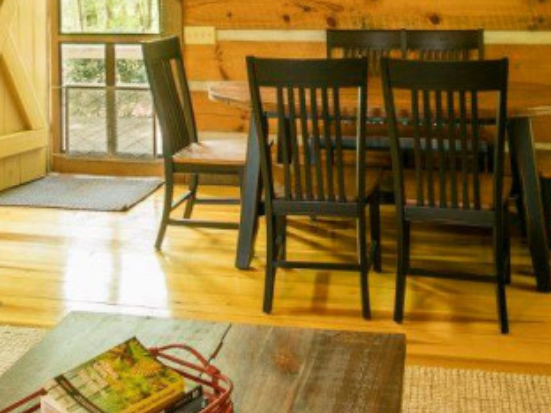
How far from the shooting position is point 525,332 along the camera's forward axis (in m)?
3.04

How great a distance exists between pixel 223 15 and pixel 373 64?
1.26 meters

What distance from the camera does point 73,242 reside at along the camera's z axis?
4.17 meters

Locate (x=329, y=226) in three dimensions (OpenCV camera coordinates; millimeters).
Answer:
(304, 106, 4443)

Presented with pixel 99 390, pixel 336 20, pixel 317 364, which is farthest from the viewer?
pixel 336 20

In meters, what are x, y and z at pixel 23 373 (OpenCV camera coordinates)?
(-0.54, 0.35, 1.73)

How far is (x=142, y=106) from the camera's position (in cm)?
562

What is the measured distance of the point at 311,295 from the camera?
343 cm

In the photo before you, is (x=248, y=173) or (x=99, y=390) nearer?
(x=99, y=390)

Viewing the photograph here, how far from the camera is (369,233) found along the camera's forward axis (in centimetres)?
422

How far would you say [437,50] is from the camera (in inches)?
171

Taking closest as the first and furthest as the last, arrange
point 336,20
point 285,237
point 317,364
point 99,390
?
point 99,390 < point 317,364 < point 285,237 < point 336,20

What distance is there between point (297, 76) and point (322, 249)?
1303 mm

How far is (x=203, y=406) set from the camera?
4.87 feet

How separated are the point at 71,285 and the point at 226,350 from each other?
1.89 m

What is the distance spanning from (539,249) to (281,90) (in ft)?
4.47

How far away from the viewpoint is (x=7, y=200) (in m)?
5.02

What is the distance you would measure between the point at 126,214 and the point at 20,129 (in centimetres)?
127

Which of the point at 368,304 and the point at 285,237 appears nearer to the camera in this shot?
the point at 368,304

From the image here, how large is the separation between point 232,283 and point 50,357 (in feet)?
5.84

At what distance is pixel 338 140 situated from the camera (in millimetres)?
3014

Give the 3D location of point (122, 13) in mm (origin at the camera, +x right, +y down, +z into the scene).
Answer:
(-1081, -1371, 5438)

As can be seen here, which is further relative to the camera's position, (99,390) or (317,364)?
(317,364)
